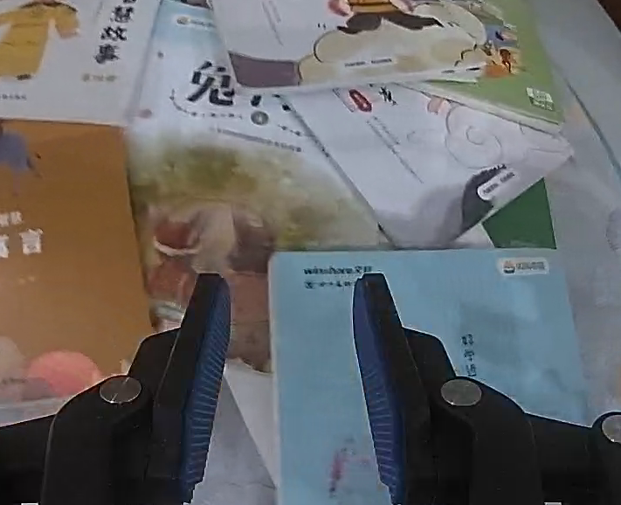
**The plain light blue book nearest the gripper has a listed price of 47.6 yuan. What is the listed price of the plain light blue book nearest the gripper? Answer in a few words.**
47.6 yuan

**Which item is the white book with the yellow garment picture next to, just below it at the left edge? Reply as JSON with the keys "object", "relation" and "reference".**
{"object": "white book with a yellow garment picture", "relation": "next to", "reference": "brownish orange book"}

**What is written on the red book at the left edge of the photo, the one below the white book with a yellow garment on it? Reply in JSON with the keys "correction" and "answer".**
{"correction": "The book at the left edge is brownish orange, not red.", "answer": "White Chinese characters, partly cut off by the edge of the photo"}

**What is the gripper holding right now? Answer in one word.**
Nothing

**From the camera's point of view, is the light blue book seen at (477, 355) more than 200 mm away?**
Yes

